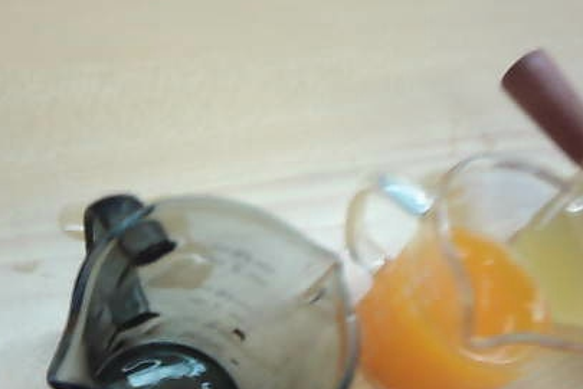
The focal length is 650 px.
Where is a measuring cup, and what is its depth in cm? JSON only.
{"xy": [209, 345], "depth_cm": 18.8}
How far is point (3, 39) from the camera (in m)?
0.228
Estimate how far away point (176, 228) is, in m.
0.150
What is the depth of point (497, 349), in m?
0.169
